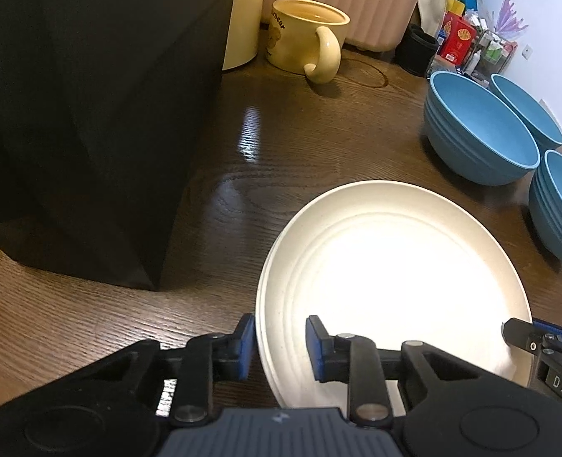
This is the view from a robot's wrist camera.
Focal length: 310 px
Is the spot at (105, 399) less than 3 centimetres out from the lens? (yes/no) no
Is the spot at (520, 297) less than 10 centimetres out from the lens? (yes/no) no
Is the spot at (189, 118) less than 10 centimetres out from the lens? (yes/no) no
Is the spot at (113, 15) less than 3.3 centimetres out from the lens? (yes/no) no
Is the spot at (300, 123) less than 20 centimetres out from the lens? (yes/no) no
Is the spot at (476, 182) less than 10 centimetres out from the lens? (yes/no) no
